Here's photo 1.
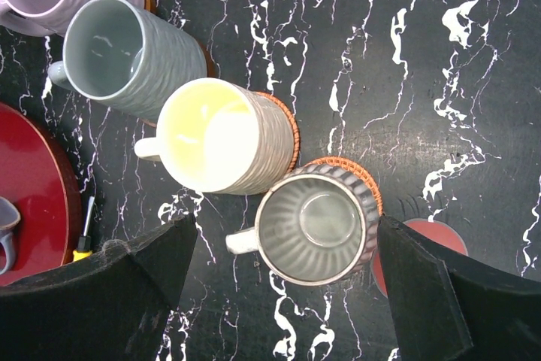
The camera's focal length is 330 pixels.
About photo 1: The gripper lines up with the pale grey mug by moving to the left.
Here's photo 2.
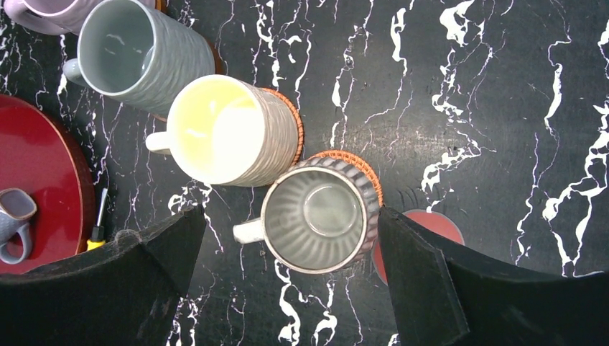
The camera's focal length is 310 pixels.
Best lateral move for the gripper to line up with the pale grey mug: left.
